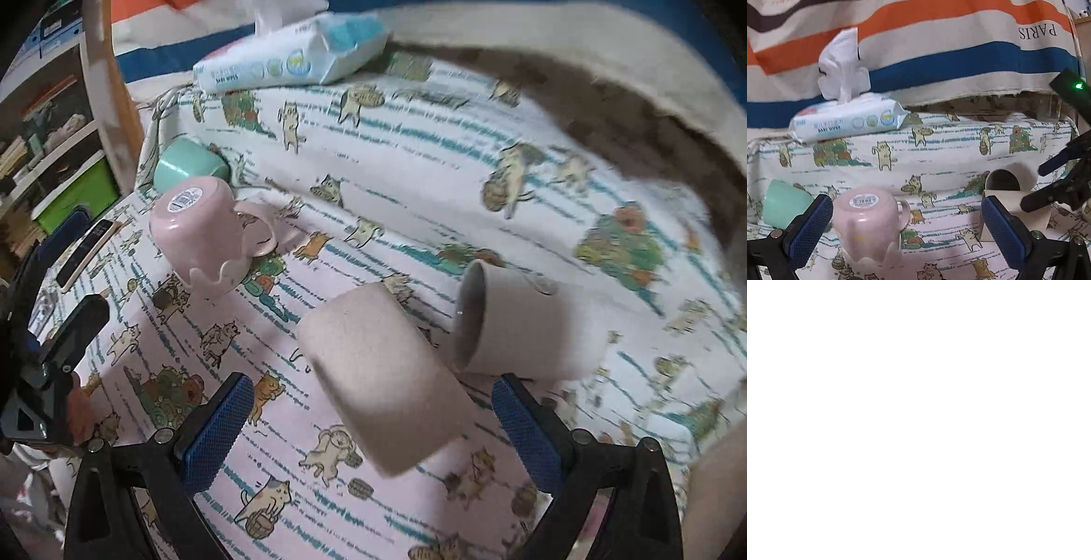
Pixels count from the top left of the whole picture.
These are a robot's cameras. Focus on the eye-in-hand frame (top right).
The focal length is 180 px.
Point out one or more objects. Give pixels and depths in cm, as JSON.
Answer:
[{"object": "pink mug", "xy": [868, 227], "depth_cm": 15.9}, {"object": "mint cup", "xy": [786, 207], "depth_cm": 21.9}]

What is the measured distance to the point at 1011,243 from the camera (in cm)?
6.6

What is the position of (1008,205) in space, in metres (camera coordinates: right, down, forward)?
(0.121, 0.086, 0.203)

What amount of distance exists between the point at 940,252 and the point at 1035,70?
1.532 feet

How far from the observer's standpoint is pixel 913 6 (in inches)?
11.87

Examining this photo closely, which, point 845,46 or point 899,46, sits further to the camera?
point 899,46

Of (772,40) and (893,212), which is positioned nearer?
(893,212)

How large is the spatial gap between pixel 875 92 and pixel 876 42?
110mm

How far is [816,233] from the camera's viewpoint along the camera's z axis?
7.8cm

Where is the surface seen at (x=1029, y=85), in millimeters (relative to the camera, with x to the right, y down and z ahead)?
(294, -144, 386)

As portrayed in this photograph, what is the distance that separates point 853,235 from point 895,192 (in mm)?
155

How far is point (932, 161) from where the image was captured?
1.032 ft

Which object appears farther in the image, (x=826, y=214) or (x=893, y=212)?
(x=893, y=212)

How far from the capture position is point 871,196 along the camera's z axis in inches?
7.93

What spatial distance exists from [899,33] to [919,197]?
1.102ft

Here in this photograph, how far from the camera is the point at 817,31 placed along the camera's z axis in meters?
0.27

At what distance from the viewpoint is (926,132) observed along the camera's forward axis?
0.32 m

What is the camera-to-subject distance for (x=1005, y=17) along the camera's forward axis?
284 millimetres
